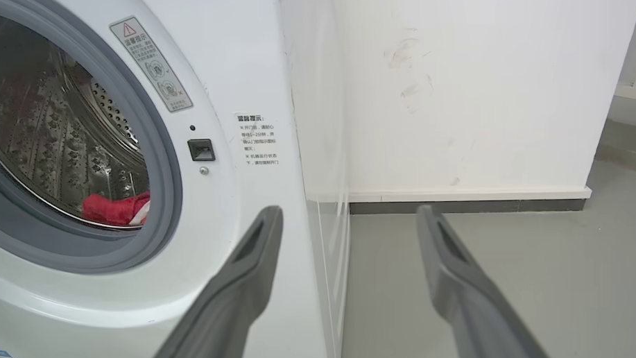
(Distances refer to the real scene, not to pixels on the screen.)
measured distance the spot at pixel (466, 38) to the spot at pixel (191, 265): 75.1 cm
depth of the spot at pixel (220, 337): 7.2 cm
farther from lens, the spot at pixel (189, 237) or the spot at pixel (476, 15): the spot at pixel (476, 15)
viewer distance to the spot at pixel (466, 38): 78.7 cm
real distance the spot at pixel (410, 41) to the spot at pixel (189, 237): 67.3 cm
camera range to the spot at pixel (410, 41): 81.3 cm
